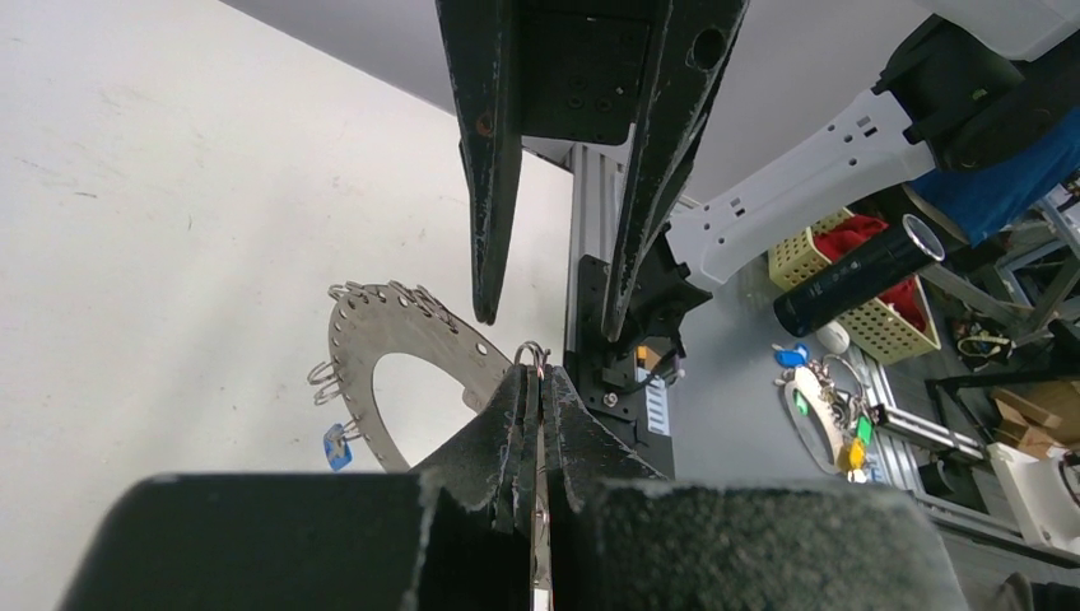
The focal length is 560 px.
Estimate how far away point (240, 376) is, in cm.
39.7
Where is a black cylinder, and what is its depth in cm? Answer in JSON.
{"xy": [902, 248], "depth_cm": 67.1}
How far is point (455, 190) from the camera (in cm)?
60.2
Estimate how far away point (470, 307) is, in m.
0.53
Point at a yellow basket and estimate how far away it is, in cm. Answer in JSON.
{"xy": [890, 340], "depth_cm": 85.4}
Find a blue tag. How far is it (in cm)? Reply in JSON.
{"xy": [335, 435], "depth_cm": 39.9}
